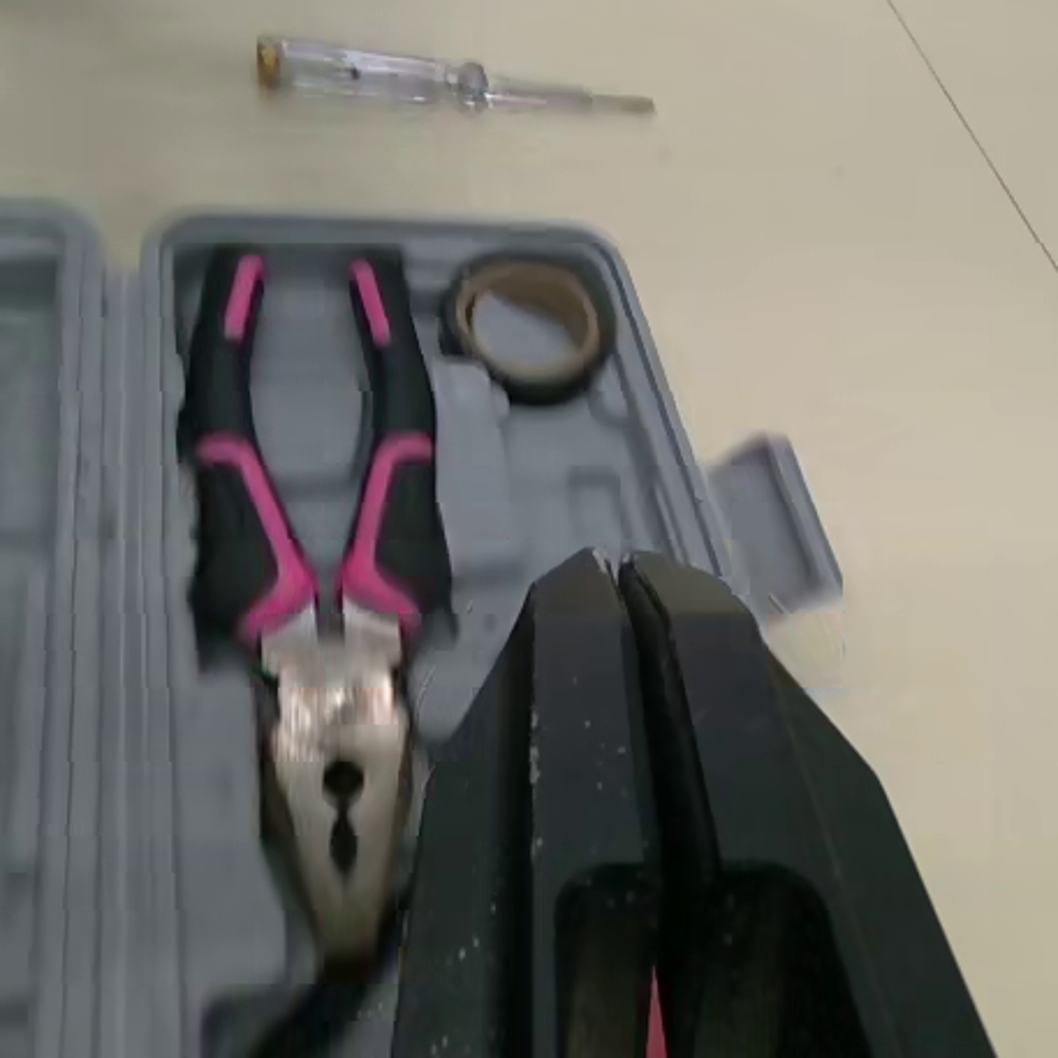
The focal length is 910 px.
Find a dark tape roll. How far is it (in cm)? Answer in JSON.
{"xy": [542, 288], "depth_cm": 23.8}
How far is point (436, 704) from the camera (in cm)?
18.1
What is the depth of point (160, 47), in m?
0.27
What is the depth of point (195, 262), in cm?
21.7
